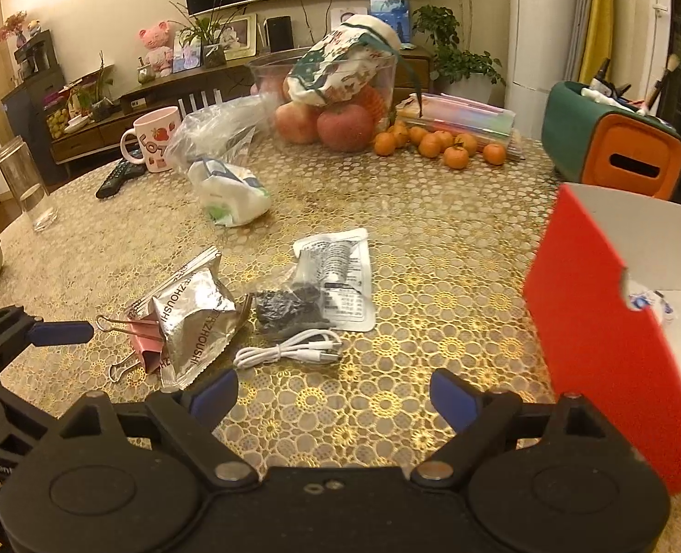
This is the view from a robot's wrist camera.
Range to the spot at 79,285 in centimeters?
about 31.5 cm

The spot at 68,216 vs the spot at 258,236: is the first one farther from the camera? (yes/no)
yes

in the picture how much farther away the spot at 549,106 is than the spot at 498,316
Measure in centimeters.
about 12.1 cm

i need the depth for the spot at 77,482
Measure in centimeters.
about 3.9 cm

From where this photo was taken, how far away is the spot at 452,453 in centimeters?
about 6.1 cm

